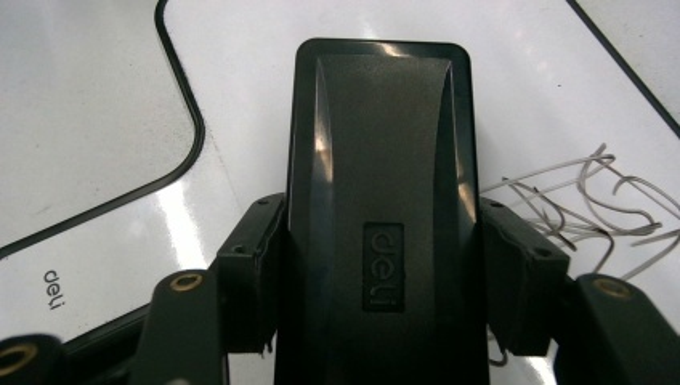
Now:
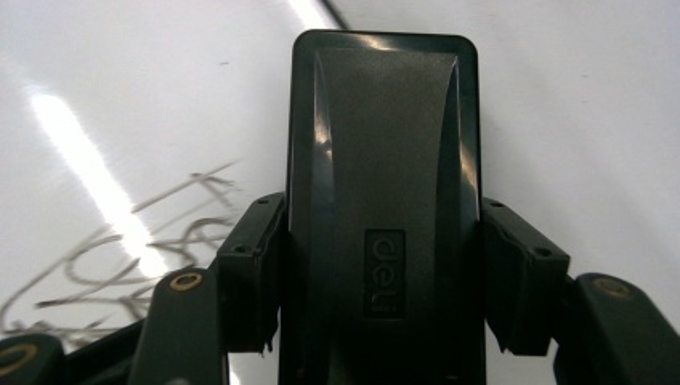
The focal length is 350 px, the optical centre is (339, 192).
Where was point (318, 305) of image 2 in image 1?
moved
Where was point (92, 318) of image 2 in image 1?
hidden
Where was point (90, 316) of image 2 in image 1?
hidden
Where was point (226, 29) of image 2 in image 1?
[523, 62]
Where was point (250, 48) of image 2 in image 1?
[544, 80]
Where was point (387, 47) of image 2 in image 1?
moved
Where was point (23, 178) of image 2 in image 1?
hidden
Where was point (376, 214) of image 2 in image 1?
moved
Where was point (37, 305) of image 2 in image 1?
hidden
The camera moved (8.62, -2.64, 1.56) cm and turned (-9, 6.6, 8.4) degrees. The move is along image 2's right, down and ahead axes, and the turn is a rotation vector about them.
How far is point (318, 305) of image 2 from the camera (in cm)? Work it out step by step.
Same point in image 1: it moved, so can't triangulate
Depth by eye ≈ 7.1 cm
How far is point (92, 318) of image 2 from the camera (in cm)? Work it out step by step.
Same point in image 1: hidden, so can't triangulate
Depth by eye ≈ 10.4 cm
